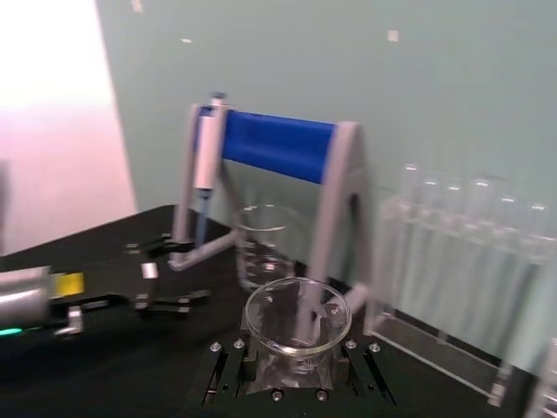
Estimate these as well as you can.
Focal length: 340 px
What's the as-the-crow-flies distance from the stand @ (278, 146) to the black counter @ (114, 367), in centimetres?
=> 33.3cm
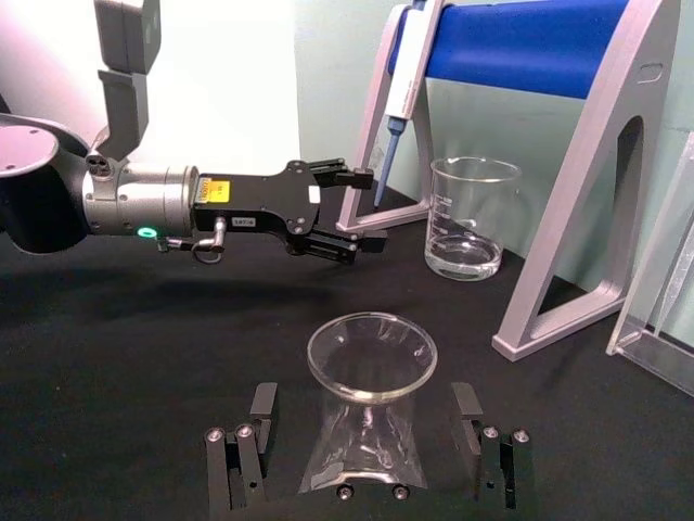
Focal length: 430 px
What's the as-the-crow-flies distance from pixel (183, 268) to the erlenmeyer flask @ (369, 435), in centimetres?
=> 40.4cm
